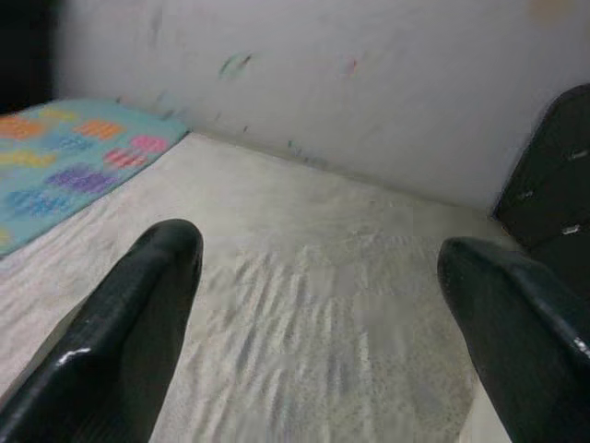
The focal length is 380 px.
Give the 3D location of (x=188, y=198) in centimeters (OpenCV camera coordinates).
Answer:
(-29.4, -5.6, 97.7)

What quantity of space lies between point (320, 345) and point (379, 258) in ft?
1.21

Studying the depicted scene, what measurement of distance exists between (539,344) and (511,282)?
0.01 meters

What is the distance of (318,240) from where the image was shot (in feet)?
3.14

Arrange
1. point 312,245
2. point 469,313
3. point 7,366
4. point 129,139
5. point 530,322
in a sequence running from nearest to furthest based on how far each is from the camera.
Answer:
point 530,322 < point 469,313 < point 7,366 < point 312,245 < point 129,139

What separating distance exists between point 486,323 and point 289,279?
0.71m

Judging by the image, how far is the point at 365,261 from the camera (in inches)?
36.42

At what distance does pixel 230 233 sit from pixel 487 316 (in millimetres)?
827

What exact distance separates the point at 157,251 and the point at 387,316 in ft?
2.43

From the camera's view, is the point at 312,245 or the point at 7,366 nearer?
the point at 7,366

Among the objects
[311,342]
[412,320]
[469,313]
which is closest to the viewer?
[469,313]

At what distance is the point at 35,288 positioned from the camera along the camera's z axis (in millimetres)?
595

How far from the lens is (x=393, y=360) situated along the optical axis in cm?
65.9

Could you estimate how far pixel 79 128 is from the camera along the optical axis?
45.82 inches

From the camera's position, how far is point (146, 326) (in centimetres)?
6.6

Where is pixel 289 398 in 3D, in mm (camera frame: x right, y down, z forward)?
(-17, 256, 539)

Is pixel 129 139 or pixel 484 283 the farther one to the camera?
pixel 129 139

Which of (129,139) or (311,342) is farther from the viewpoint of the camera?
(129,139)

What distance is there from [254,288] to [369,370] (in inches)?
10.14

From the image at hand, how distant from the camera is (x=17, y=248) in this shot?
66.2 centimetres

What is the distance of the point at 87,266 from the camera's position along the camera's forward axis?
2.191ft

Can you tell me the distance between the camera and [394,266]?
94.4 cm

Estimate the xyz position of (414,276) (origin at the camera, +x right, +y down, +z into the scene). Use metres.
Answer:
(0.278, 0.138, 0.925)
